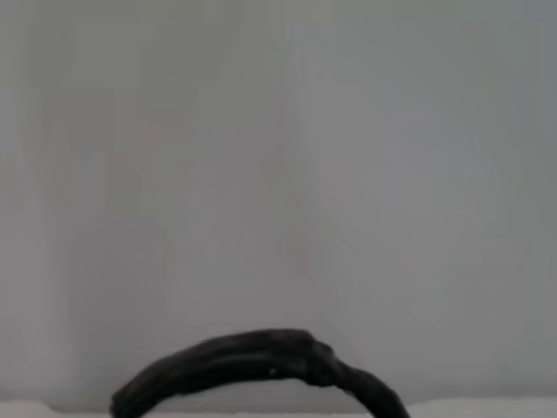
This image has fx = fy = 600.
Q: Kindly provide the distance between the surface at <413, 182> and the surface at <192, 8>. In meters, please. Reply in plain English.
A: Going straight from the surface at <413, 182> to the surface at <192, 8> covers 0.216 m.
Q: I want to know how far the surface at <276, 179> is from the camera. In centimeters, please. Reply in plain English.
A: The surface at <276, 179> is at a depth of 48.1 cm.
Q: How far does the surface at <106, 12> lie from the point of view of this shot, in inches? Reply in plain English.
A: Along the camera's viewing axis, the surface at <106, 12> is 19.5 in out.
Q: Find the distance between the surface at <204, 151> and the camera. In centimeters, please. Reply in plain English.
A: In camera coordinates, the surface at <204, 151> has a depth of 49.7 cm.
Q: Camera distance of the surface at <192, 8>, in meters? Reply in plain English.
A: The surface at <192, 8> sits 0.470 m from the camera.
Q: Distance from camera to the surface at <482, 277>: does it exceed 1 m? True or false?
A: false
